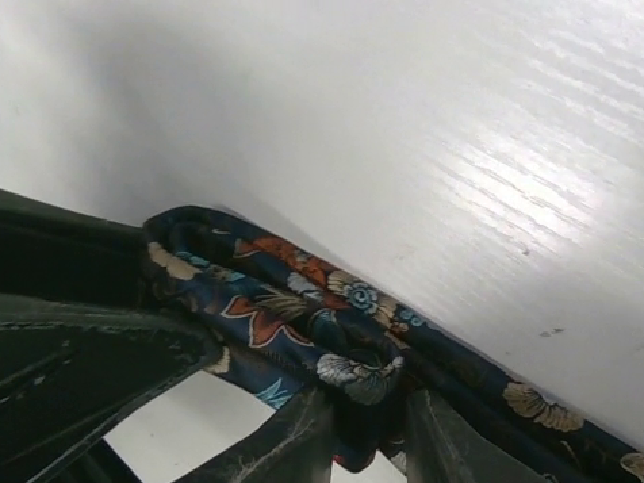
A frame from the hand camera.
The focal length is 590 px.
how much left or right till im lined up with the fabric seen at (309, 328)
1.6 centimeters to the left

What's the along-axis gap between the gripper tips and the fabric seen at (309, 328)?
about 1.6 centimeters

